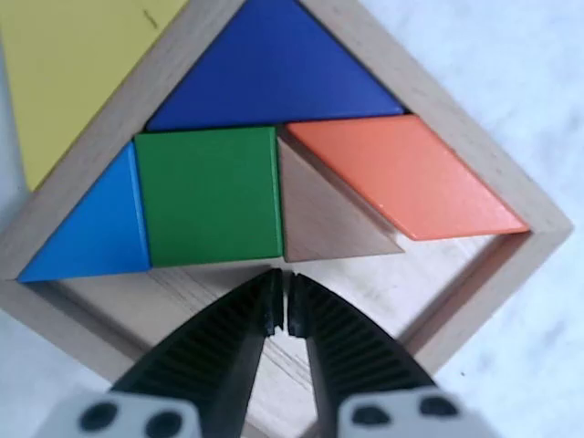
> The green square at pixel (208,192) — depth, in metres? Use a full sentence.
The distance between the lens and the green square at pixel (208,192) is 0.109 m.
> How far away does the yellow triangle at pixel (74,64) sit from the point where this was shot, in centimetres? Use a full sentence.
The yellow triangle at pixel (74,64) appears at a camera distance of 10.2 cm.
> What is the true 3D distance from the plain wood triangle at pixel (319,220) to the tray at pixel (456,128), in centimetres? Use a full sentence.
A string stretched from the plain wood triangle at pixel (319,220) to the tray at pixel (456,128) would measure 4.5 cm.
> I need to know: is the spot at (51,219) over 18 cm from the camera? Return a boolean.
False
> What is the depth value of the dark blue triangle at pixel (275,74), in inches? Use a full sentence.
From the lens, the dark blue triangle at pixel (275,74) is about 4.2 in away.
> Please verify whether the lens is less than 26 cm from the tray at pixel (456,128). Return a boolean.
True
